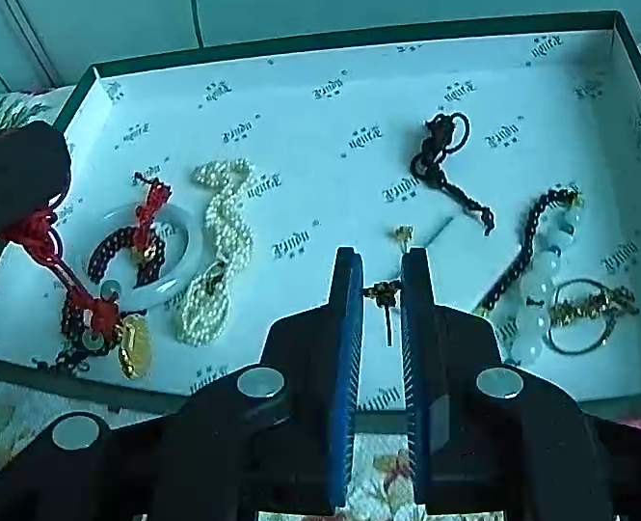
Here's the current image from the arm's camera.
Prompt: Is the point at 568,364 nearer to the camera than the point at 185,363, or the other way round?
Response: Checking the point at 185,363 against the point at 568,364, the one with less depth is the point at 568,364.

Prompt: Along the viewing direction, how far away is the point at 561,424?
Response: The point at 561,424 sits 73mm from the camera.

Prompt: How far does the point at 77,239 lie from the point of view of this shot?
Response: The camera sees the point at 77,239 at a depth of 318mm.

